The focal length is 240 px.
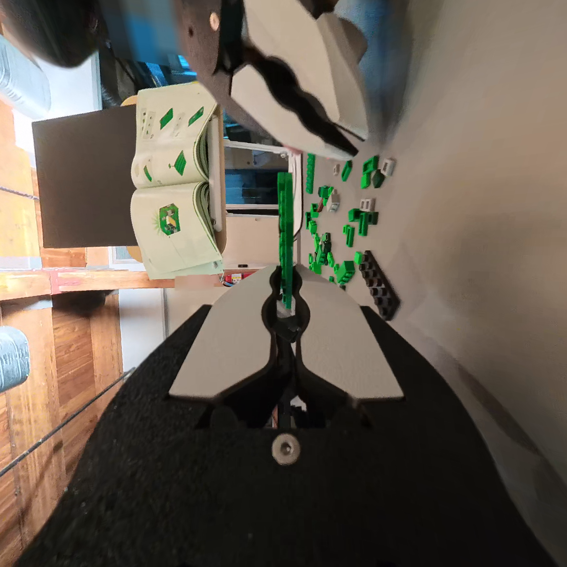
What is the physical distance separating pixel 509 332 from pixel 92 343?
4.758 m

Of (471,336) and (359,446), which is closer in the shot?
(359,446)

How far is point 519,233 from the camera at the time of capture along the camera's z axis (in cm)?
6.9

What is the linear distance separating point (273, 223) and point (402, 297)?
397.0 centimetres

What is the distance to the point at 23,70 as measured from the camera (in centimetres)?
205.4

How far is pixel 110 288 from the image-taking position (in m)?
2.524

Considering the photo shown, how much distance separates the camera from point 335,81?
119mm

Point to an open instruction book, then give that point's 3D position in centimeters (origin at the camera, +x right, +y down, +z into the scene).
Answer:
(172, 184), at (-22.1, -19.7, 47.1)

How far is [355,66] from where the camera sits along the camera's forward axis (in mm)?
119

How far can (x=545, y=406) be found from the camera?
6.4 centimetres

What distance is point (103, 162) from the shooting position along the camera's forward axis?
0.512m

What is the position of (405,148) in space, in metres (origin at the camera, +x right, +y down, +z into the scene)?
(0.062, -0.069, 0.122)

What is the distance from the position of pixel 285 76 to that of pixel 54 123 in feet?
2.221

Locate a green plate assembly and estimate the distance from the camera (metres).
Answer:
(285, 214), 0.097 metres

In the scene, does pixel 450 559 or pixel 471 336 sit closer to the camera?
pixel 450 559

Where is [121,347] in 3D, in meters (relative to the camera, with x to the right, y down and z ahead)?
(-2.584, 1.022, 3.802)

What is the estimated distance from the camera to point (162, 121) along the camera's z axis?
0.469 meters

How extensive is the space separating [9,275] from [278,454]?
9.754 ft

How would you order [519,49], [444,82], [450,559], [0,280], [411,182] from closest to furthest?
[450,559] < [519,49] < [444,82] < [411,182] < [0,280]
